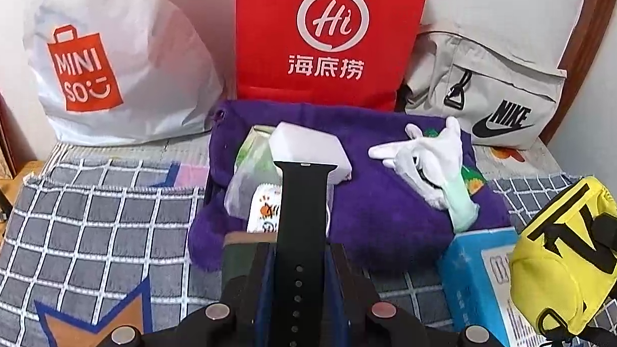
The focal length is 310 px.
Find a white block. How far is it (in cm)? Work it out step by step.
Location: (311, 151)
Opposite edges: (271, 134), (351, 167)
Span in pixels = sqrt((351 - 271)^2 + (167 - 134)^2) = 87 px
Real span ≈ 9.2 cm
Depth = focal length * real span / span in pixels = 310 * 9.2 / 87 = 32.8 cm
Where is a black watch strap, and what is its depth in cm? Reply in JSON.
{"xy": [298, 277], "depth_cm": 12.0}
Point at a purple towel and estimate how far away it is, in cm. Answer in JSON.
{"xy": [384, 207], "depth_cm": 34.2}
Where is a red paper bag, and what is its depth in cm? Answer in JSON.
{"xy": [329, 15], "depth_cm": 32.6}
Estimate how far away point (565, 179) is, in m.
0.434
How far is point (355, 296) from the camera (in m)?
0.087
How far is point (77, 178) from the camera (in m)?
0.310
